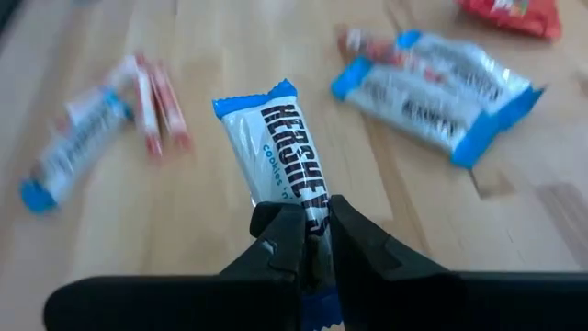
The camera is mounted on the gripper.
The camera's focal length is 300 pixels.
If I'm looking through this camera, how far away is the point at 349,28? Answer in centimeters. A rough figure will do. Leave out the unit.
22

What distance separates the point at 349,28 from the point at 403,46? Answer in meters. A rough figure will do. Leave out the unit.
0.05

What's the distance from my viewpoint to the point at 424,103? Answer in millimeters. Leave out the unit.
163

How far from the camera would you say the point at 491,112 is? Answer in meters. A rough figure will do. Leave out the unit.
0.16

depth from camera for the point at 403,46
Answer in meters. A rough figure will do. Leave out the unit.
0.20

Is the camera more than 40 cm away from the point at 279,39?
nope

